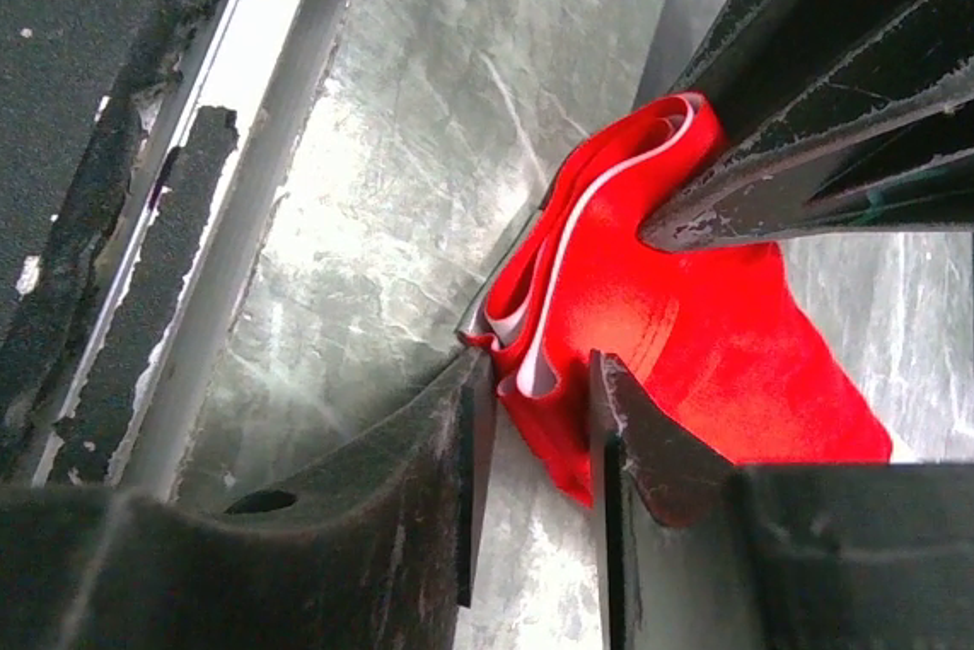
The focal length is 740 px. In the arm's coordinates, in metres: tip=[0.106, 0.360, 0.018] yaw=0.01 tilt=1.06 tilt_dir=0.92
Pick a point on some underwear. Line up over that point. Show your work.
Underwear: at (693, 314)
Spot straight below the gripper: (532, 368)
Offset right in the picture ≈ 0.053 m
Offset up in the picture ≈ 0.004 m
Picture right, in the arm's axes = (cos(yaw), sin(yaw)) = (cos(0.01), sin(0.01)) = (1.000, 0.010)
Picture up, in the arm's axes = (-sin(yaw), cos(yaw)) = (-0.010, 1.000)
Move = offset right × picture right + offset up × picture up = 0.053 × (1.000, 0.010) + 0.004 × (-0.010, 1.000) = (0.053, 0.005) m
Goal = tip + move = (0.106, 0.360) + (0.053, 0.005) = (0.159, 0.365) m
Length of the move = √(0.053² + 0.005²) = 0.053 m
Already lined up (within 0.02 m)? 0.053 ≥ 0.02, so no
